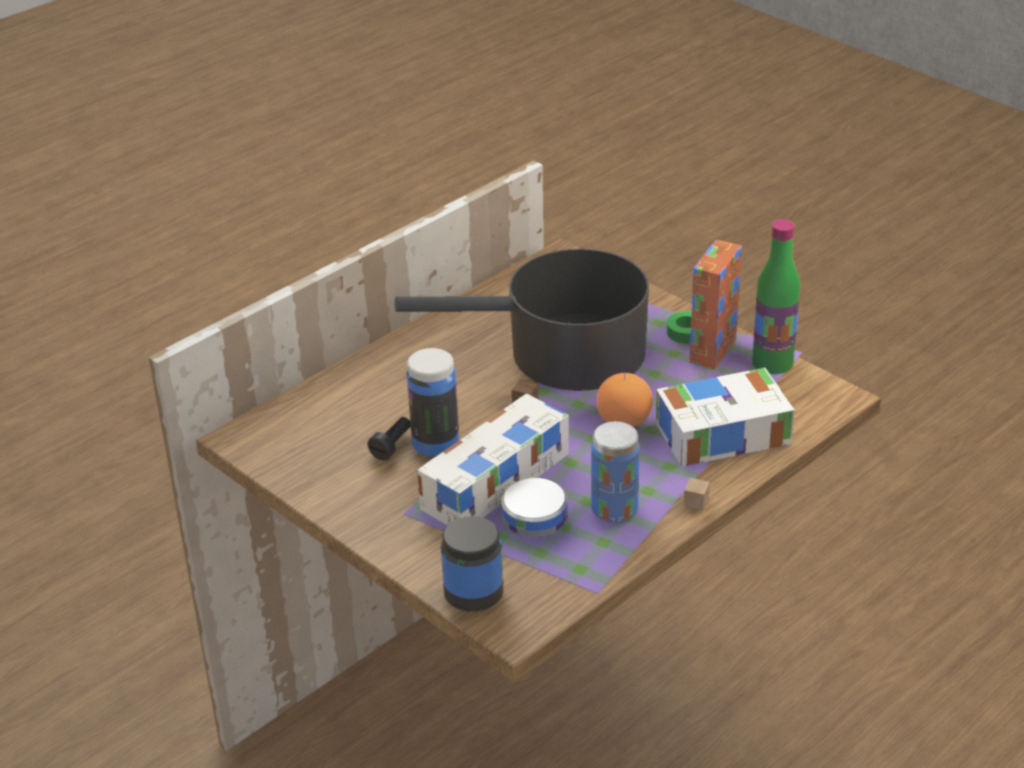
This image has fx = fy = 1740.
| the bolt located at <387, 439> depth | 2.34 metres. |
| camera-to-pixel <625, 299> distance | 2.58 metres. |
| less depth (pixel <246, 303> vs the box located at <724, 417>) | The box located at <724, 417>. |
